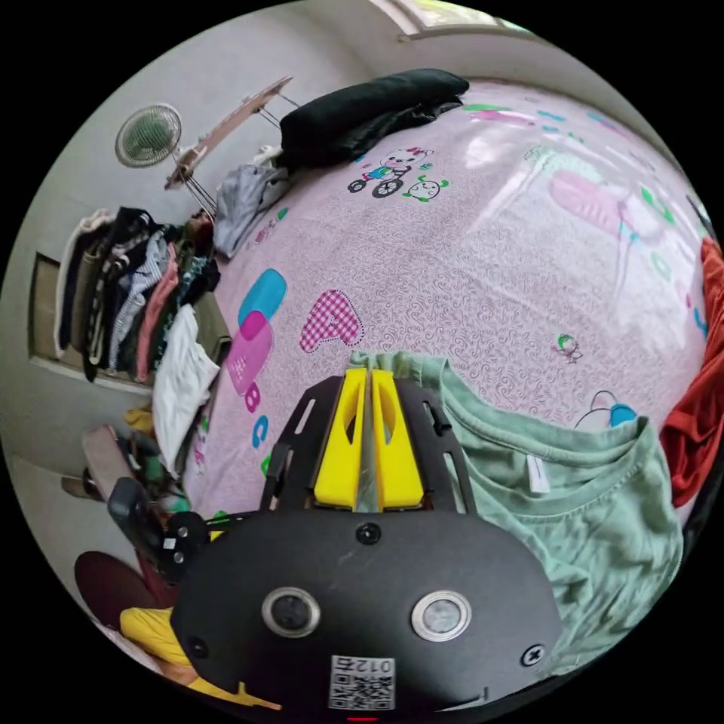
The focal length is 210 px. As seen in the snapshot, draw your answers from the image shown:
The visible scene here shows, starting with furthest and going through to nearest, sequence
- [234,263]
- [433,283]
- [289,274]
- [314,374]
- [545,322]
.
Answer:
[234,263] → [289,274] → [314,374] → [433,283] → [545,322]

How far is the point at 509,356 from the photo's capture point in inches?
8.35

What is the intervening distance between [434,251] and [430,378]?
0.21m

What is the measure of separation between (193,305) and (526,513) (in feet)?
3.59

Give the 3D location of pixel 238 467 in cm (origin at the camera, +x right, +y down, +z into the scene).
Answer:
(-26.9, 21.2, 39.0)

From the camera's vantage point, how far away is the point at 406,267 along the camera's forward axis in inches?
12.11

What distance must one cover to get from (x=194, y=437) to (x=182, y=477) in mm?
217

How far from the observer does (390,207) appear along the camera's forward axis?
1.195 ft

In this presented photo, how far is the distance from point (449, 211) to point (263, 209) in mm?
826

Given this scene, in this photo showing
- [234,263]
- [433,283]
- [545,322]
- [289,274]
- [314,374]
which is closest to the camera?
[545,322]

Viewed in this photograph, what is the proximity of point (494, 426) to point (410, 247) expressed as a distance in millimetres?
293

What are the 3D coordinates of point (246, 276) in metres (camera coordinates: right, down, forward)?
(-0.375, -0.306, 0.597)

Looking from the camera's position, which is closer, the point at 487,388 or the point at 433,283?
the point at 487,388

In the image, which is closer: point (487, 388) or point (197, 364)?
point (487, 388)

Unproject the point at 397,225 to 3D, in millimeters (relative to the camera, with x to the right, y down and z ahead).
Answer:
(67, -271, 342)

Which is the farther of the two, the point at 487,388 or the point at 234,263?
the point at 234,263

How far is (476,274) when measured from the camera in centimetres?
25.1

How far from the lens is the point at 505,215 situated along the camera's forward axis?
24.3cm

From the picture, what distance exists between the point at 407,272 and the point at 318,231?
306mm

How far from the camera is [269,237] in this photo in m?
0.60

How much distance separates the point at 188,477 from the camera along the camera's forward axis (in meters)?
0.54

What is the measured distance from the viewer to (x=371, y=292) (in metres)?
0.33

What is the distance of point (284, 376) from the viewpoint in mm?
378
